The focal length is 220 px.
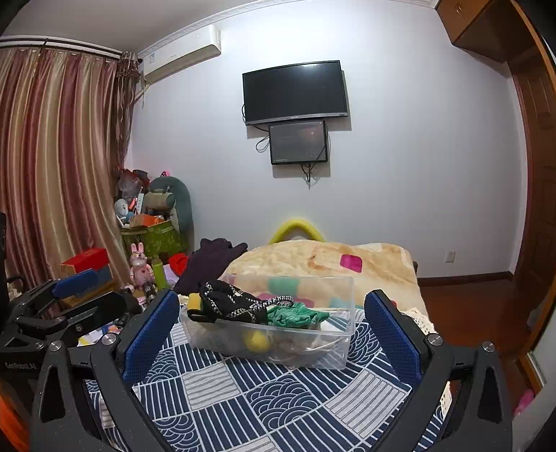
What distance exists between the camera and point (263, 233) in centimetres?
173.9

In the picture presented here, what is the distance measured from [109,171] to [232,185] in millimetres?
1201

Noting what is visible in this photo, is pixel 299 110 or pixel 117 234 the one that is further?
pixel 117 234

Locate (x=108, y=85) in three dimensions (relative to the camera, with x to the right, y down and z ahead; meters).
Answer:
(-1.580, -1.345, 1.309)

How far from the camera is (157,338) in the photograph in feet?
0.262

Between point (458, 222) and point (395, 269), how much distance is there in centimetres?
115.1

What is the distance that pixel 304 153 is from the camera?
143.2cm

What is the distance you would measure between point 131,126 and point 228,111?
1.178 m

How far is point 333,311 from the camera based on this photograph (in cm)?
39.3

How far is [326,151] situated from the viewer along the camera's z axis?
1.396 m

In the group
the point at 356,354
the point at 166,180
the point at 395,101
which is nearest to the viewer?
the point at 356,354

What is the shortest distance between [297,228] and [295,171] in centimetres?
41.1

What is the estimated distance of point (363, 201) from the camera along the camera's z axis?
148.5cm

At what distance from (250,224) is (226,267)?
89.6 centimetres

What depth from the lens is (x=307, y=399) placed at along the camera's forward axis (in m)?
0.208

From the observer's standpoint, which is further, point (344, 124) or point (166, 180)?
point (166, 180)

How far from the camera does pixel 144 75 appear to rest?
58.79 inches

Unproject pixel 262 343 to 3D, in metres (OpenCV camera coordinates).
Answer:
(-0.020, 0.157, 0.269)

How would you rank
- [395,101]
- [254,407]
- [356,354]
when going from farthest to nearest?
[395,101] → [356,354] → [254,407]

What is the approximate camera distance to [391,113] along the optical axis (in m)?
1.273

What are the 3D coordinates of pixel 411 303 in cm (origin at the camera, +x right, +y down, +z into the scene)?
(41.0, 23.3, 56.2)

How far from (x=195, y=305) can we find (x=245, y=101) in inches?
60.51

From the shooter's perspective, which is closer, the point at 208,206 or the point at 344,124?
the point at 344,124
